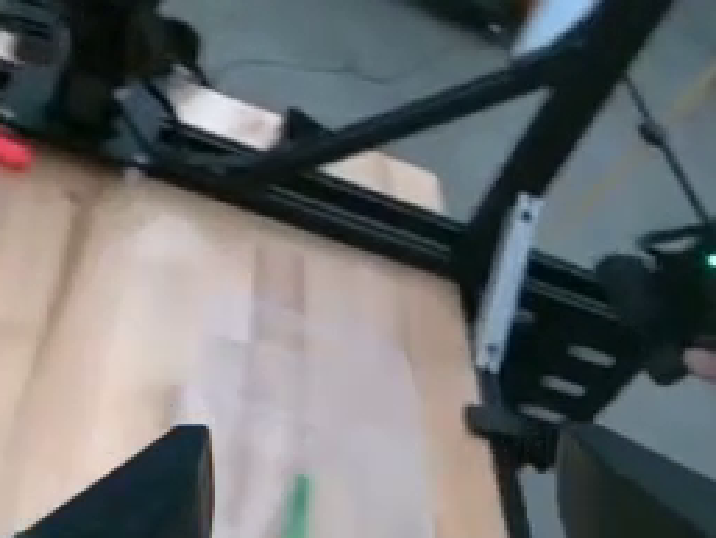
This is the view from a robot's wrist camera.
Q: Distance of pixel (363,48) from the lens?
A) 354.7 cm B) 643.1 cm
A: A
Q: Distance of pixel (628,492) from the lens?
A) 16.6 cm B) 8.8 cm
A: B
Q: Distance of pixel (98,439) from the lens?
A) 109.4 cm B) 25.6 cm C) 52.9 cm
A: C
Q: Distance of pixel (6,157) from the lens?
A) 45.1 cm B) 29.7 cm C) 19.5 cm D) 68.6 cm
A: D
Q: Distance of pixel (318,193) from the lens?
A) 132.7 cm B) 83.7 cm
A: B
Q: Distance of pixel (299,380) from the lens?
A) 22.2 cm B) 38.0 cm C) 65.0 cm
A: C
